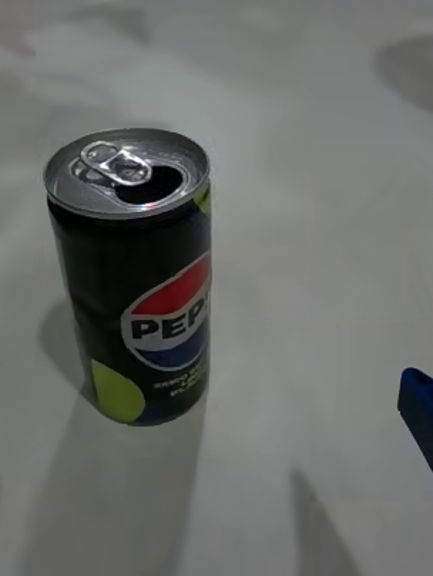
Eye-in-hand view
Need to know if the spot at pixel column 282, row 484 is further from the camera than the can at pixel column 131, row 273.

yep

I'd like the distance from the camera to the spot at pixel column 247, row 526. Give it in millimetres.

193 millimetres

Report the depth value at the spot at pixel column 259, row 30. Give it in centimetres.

56.4 centimetres

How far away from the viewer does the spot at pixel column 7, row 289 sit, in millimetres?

274 millimetres

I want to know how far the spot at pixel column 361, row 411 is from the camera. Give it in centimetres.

22.8 centimetres

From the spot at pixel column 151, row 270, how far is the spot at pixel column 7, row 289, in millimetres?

137 millimetres

